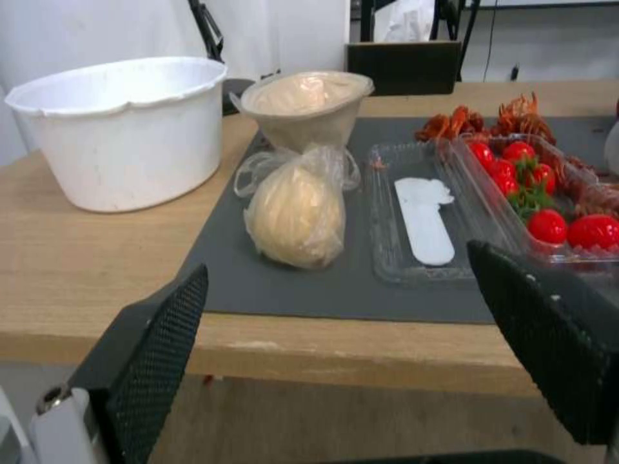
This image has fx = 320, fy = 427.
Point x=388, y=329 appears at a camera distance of 216mm.
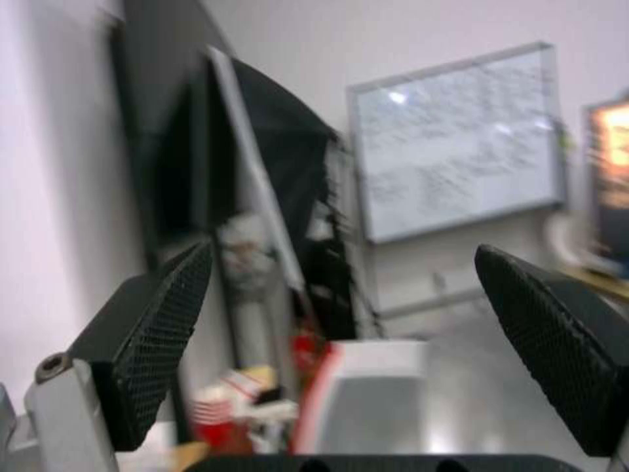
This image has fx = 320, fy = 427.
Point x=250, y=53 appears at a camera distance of 2283mm.
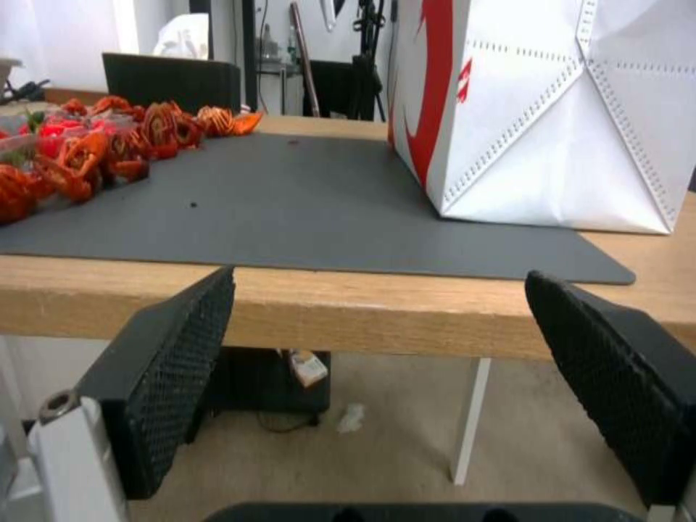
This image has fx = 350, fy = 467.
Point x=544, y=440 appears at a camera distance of 1176mm.
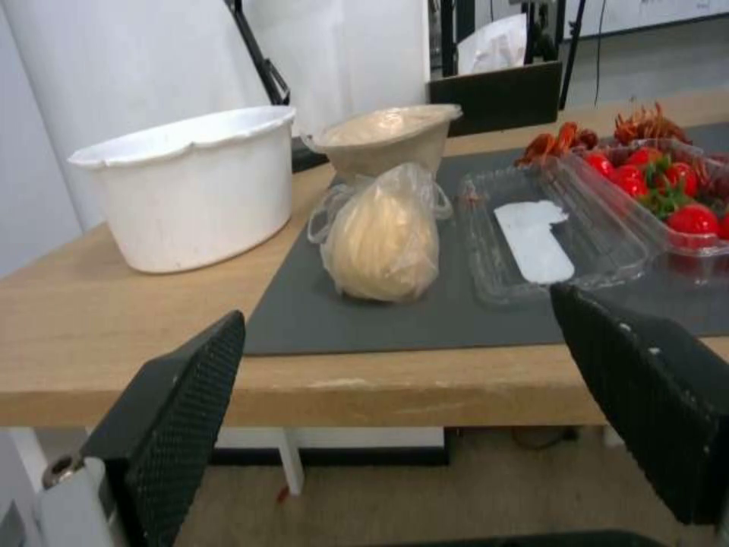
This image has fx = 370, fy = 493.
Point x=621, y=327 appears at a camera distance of 85mm.
